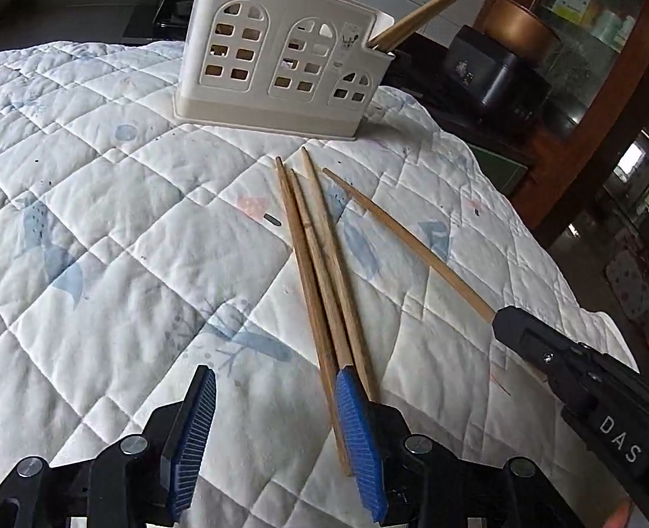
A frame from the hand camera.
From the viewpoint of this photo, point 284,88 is 30.1 cm away.
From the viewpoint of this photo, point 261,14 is 23.7 cm away.
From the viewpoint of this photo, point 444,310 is 25.2 cm away.
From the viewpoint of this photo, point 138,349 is 14.7 cm away.
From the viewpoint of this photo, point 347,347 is 19.1 cm away.
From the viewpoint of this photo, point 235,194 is 24.6 cm away.
